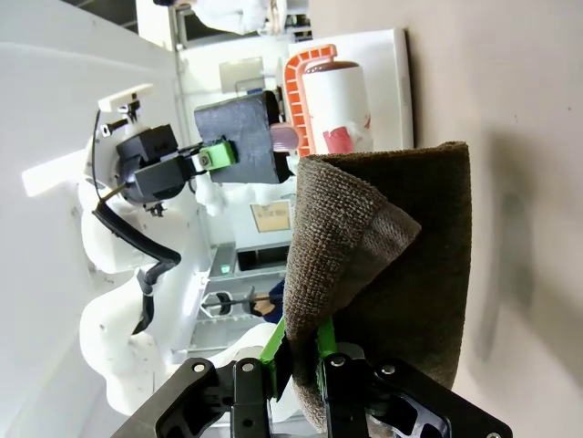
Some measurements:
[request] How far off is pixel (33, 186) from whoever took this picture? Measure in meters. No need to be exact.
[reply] About 1.75 m.
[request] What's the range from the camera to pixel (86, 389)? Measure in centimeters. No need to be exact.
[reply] I'd estimate 190 cm.
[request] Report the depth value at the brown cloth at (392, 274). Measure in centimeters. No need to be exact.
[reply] I'd estimate 13 cm.
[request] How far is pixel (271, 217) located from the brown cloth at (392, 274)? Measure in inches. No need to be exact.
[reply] Around 119 in.
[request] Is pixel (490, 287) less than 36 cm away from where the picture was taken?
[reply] yes
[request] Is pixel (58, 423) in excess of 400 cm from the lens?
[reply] no
